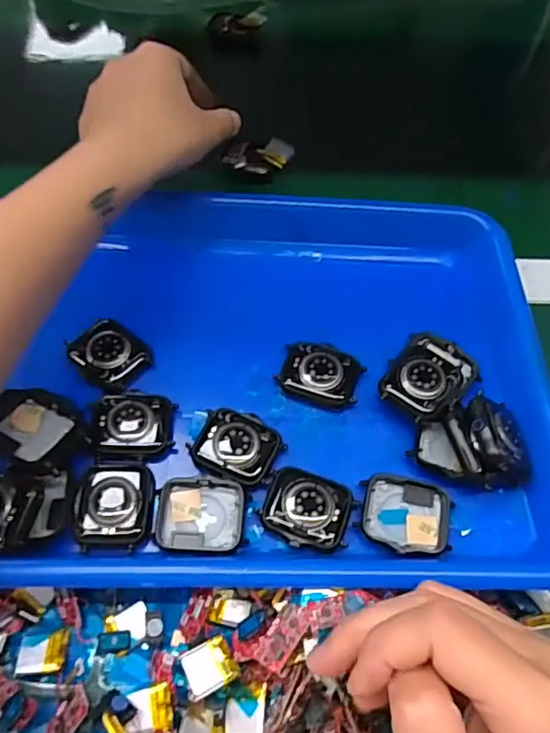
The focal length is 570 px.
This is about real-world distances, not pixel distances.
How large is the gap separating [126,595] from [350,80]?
1.727 m

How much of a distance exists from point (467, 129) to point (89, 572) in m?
1.958

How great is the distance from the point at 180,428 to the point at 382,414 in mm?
114

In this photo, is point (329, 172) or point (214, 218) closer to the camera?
point (214, 218)

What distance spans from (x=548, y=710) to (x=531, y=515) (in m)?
0.142

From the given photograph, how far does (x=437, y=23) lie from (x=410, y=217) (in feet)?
5.407

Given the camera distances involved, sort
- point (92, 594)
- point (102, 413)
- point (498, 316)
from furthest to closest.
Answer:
point (498, 316) > point (102, 413) > point (92, 594)

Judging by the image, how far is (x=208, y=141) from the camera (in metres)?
0.334

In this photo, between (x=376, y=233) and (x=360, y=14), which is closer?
(x=376, y=233)

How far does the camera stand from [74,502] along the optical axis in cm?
28.5

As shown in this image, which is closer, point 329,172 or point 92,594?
point 92,594

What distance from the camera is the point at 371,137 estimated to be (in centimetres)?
181.2

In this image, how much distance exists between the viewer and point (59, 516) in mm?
280

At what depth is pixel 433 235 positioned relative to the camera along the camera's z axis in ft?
1.292

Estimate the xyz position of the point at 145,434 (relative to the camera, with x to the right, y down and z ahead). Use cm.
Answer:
(-6.9, 3.6, 30.5)

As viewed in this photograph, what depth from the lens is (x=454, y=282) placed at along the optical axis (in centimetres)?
37.7

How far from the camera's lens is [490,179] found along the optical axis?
188.6 cm

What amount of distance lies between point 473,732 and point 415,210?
1.023ft

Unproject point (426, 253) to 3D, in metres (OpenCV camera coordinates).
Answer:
(0.103, -0.077, 0.393)

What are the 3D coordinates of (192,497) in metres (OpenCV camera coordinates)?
(-0.042, 0.067, 0.295)

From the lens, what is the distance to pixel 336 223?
1.329ft

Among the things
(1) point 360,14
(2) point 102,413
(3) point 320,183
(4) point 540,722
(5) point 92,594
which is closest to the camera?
(4) point 540,722

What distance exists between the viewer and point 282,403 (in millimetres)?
325
